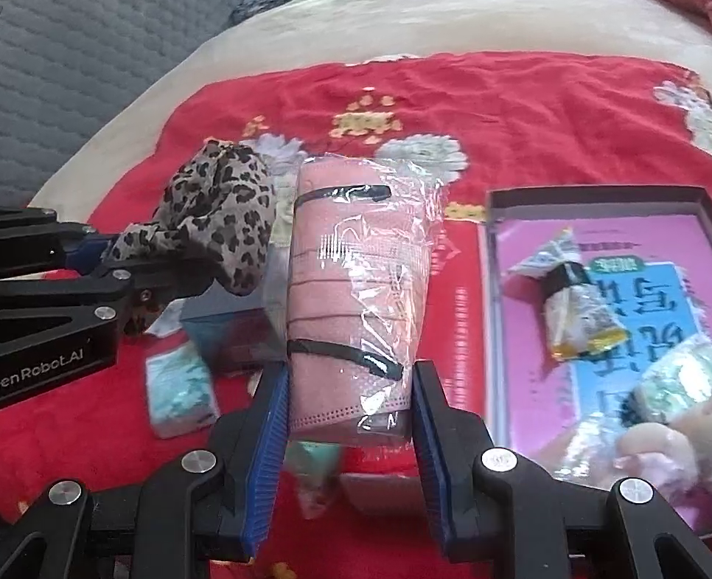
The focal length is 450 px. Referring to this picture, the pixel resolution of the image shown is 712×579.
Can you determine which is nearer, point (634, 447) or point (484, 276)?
point (634, 447)

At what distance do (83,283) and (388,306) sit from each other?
103 mm

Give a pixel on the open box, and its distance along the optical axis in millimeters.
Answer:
(599, 195), 372 millimeters

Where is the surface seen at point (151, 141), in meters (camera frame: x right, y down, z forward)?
(-0.358, -0.252, 0.708)

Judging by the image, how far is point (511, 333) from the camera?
1.078ft

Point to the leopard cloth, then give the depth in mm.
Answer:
[223, 209], 171 mm

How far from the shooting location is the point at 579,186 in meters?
0.372

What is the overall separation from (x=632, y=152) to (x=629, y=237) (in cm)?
14.3

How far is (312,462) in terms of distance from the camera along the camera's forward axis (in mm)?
269

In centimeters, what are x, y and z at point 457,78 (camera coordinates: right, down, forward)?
(14.9, -30.5, 60.1)

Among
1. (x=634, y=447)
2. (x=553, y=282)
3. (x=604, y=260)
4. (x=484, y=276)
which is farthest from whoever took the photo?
(x=604, y=260)

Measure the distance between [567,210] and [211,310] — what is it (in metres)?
0.321

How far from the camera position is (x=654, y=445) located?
18.9 cm

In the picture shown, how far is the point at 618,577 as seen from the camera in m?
0.055

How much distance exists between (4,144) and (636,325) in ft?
3.161

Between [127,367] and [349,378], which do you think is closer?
[349,378]

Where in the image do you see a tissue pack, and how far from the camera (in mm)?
[179, 394], 330 mm

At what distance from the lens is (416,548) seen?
24.3cm

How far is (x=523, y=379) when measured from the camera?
30.1 centimetres

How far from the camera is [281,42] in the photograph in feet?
3.036
